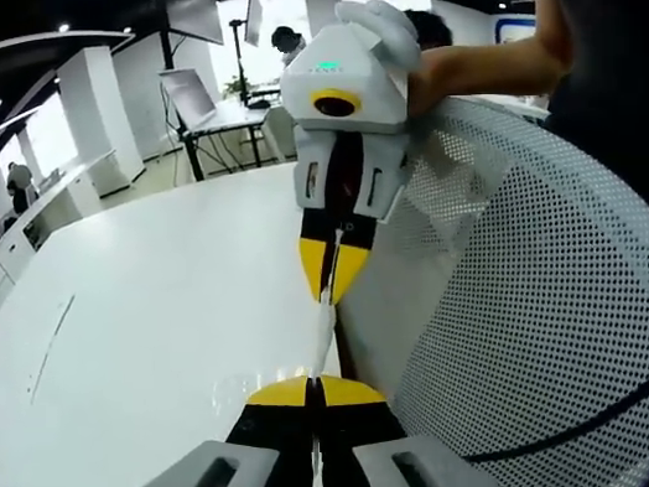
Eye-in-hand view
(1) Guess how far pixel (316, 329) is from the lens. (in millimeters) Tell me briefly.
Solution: Somewhere near 316 mm.
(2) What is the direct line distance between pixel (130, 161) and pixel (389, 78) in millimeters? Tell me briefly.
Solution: Close to 4762 mm.
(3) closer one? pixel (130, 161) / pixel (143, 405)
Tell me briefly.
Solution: Pixel (143, 405), it seems.
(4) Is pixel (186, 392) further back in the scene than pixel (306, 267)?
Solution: Yes
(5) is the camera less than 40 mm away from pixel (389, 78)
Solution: No
